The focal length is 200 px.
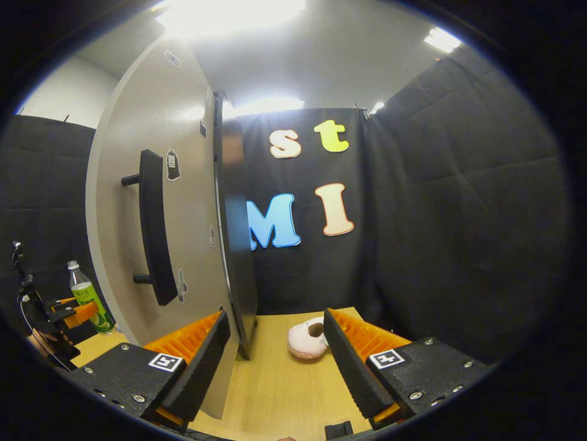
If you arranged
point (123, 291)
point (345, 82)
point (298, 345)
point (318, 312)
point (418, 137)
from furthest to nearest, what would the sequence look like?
point (345, 82), point (318, 312), point (418, 137), point (298, 345), point (123, 291)

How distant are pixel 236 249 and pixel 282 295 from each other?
0.55m

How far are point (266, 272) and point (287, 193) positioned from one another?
44.2cm

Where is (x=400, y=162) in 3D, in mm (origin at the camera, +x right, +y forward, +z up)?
(501, 773, 305)

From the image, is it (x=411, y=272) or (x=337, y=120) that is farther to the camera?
(x=337, y=120)

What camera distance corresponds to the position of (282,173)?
970 mm

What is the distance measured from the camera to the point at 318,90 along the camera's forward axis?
1.98m

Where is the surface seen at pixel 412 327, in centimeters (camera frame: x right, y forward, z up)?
(50.7, 58.3, -48.7)

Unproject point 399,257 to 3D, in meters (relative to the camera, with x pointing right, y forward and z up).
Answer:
(0.464, 0.748, -0.176)

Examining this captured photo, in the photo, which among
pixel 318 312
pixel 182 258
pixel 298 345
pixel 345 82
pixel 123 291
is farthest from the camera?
pixel 345 82

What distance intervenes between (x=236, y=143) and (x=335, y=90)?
223.4 centimetres

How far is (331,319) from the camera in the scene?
0.12 metres

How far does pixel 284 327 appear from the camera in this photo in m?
0.65

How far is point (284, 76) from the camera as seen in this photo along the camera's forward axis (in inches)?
66.43

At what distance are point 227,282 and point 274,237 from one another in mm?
523

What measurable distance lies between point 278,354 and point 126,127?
2.235ft

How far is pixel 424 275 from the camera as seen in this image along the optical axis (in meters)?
0.61

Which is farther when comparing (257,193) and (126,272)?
(257,193)

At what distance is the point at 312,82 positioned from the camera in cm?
181.9

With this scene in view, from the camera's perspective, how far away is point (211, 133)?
37.9 cm

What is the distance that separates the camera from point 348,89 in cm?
191.1

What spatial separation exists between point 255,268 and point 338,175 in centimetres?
67.2

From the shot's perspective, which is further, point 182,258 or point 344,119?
point 344,119
